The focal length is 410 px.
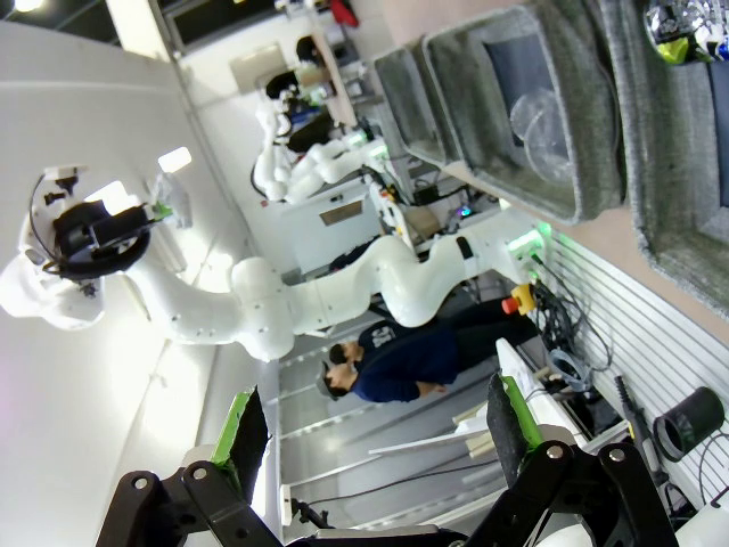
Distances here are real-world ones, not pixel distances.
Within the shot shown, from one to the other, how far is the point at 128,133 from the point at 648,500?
4.10m

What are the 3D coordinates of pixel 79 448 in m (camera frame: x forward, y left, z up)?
(1.547, 1.348, -0.779)

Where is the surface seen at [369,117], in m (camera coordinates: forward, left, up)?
(2.370, -0.047, 1.006)

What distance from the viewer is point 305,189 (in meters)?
2.34

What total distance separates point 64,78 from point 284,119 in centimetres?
190.0

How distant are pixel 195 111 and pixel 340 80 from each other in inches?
174.82

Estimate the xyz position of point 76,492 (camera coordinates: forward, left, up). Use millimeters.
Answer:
(1395, 1294, -944)

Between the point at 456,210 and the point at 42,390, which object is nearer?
the point at 42,390

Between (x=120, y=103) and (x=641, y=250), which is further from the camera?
(x=120, y=103)

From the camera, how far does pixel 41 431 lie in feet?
4.45

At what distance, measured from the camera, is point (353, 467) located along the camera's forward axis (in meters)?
3.61

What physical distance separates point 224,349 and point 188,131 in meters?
3.14

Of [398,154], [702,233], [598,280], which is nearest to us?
[702,233]

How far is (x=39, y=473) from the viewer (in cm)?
123.0

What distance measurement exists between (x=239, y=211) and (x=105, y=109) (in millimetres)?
3198

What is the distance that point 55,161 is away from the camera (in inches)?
81.00

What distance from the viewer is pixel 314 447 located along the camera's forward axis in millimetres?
3859

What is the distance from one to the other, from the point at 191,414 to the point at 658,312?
2.87 metres

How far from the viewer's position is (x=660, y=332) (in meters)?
0.57

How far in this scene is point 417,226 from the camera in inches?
101.55

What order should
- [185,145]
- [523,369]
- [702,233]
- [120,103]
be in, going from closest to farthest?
[702,233] < [523,369] < [120,103] < [185,145]

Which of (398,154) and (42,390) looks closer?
(42,390)

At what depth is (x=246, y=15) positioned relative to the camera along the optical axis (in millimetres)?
5019
